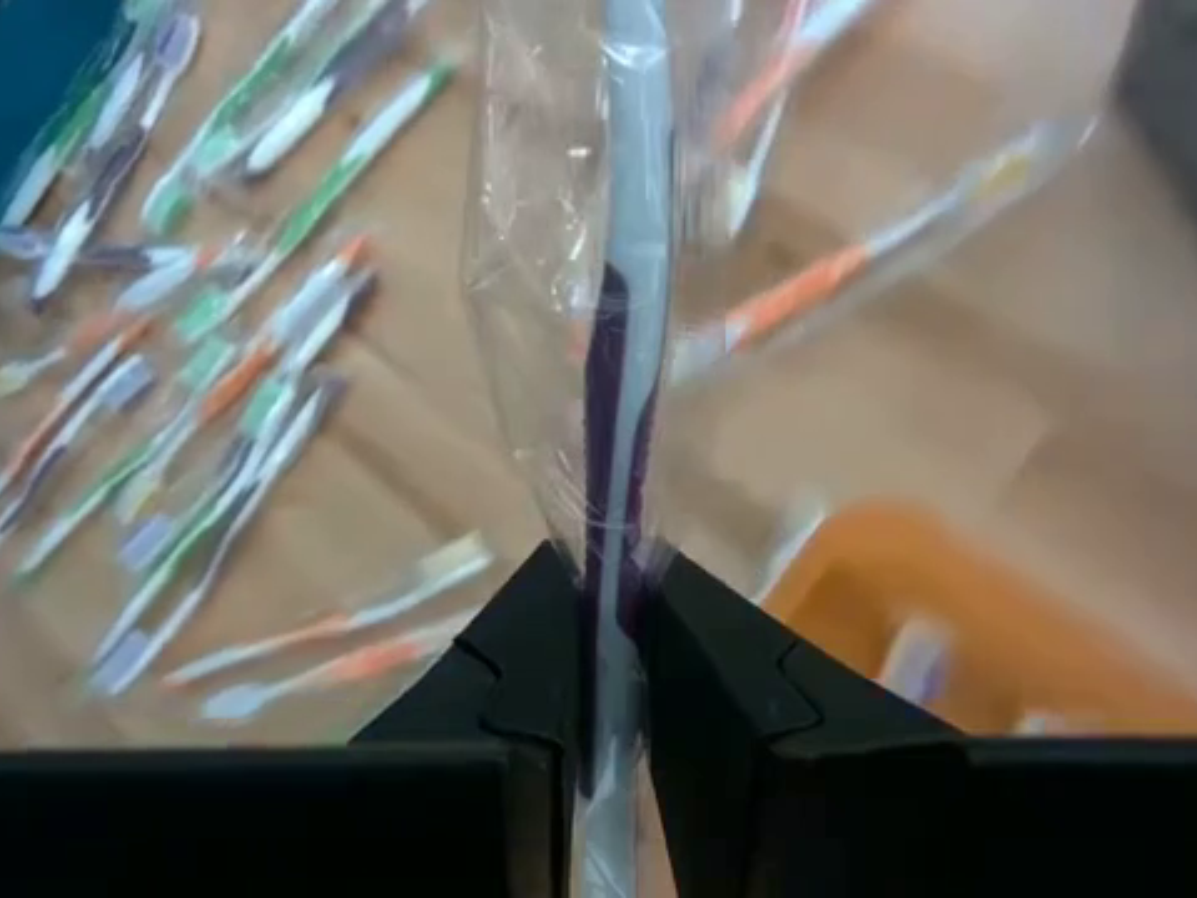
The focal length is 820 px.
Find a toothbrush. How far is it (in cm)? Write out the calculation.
Location: (215, 308)
Edges: (187, 338), (451, 62)
Span in the image = √((451 − 187)² + (338 − 62)²) = 382 px
Actual span ≈ 18.7 cm
Depth = focal length × actual span / span in the image = 820 × 18.7 / 382 = 40.1 cm
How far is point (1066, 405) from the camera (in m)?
0.268
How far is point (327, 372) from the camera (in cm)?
37.4
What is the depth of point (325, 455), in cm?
37.0
